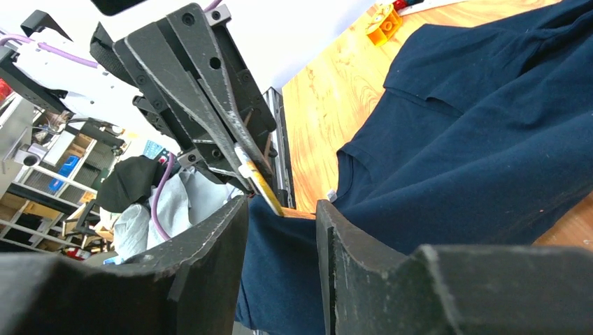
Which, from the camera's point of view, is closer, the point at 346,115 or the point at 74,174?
the point at 346,115

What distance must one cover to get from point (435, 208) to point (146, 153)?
100.0cm

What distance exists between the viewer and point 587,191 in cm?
20.8

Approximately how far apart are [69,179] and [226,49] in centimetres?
439.5

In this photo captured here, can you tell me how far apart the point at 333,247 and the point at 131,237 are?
721mm

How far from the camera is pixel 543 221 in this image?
0.21 m

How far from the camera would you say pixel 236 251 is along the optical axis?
4.51 inches

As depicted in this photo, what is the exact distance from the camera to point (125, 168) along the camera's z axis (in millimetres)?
745

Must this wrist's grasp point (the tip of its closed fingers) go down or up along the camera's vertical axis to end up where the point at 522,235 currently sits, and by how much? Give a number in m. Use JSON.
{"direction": "down", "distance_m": 0.032}

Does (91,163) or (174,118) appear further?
(91,163)

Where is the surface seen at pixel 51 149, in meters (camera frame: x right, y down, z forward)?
(-0.610, -0.041, 0.747)

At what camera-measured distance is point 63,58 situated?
0.36 m

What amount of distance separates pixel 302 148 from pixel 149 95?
339 millimetres

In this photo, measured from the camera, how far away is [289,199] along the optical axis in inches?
18.74

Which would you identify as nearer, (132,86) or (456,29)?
(132,86)

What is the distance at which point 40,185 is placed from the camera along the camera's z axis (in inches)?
143.10

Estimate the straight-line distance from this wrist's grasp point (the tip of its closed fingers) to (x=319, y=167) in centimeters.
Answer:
31.5

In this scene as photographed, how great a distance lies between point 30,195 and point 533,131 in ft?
15.67

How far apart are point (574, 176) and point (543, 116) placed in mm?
77

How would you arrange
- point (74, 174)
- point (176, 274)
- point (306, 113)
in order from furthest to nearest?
point (74, 174), point (306, 113), point (176, 274)

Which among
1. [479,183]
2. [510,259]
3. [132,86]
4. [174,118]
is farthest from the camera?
[132,86]

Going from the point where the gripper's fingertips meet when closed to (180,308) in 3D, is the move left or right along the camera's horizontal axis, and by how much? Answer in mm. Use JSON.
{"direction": "left", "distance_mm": 17}

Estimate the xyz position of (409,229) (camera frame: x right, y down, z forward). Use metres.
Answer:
(0.071, 0.040, 0.184)

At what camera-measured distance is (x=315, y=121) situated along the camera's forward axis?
0.54 metres

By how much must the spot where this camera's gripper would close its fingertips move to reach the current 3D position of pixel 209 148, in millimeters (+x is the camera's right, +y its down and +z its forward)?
(-54, -31, 66)

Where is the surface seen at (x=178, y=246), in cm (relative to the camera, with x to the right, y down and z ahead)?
(-3.2, 2.3, 8.4)

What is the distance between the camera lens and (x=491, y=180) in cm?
19.1
